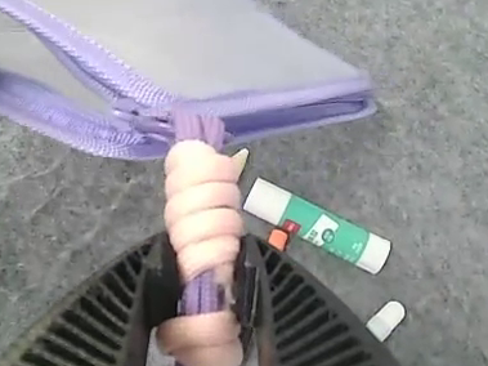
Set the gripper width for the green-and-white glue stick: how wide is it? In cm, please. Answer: 1.9
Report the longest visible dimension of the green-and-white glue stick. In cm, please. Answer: 8.2
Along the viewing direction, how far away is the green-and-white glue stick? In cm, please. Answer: 31.7
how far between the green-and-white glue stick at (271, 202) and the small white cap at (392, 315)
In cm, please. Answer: 8.7
